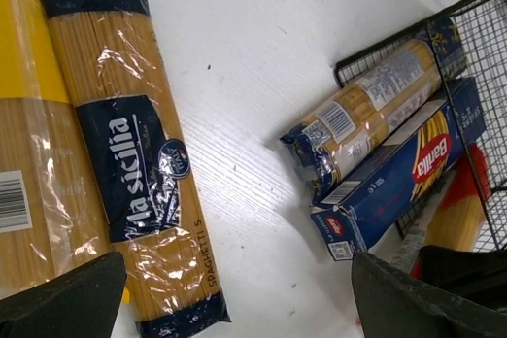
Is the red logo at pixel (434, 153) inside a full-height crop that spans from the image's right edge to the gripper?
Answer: Yes
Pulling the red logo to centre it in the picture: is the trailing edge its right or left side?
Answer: Right
